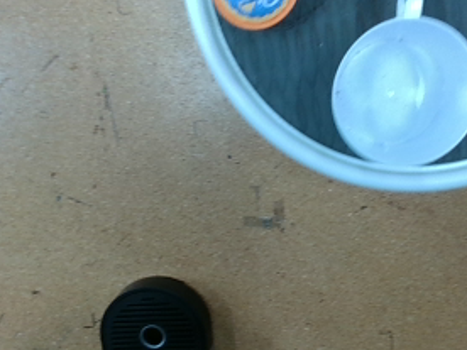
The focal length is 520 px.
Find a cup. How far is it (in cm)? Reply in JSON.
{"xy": [406, 90], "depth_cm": 32.4}
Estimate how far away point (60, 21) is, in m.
0.52
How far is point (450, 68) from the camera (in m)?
0.28
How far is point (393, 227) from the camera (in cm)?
54.5
